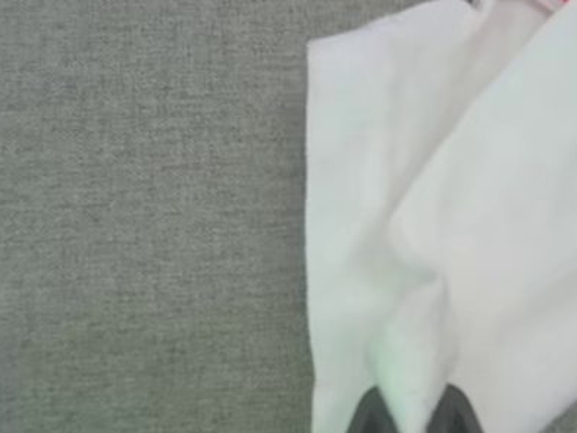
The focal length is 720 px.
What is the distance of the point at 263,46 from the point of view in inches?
6.91

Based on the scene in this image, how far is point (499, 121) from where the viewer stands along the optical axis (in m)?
0.129

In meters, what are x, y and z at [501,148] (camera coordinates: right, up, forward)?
(0.038, 0.012, 0.128)

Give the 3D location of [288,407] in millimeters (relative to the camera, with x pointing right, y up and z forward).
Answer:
(0, -38, 143)

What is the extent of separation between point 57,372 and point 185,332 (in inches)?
1.01

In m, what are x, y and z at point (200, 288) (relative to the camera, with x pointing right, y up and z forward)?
(-0.018, -0.015, 0.154)

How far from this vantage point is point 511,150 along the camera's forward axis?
5.02 inches

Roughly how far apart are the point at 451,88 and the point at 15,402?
10.7 centimetres

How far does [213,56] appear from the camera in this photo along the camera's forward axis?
176 mm

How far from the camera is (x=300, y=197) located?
159mm

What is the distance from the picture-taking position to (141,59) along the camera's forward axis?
0.177 m

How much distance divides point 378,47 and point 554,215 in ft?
0.166

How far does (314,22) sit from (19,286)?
0.288ft

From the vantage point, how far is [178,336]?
0.151 m

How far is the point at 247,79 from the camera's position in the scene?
172 mm

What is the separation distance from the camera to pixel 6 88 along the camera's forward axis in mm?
178
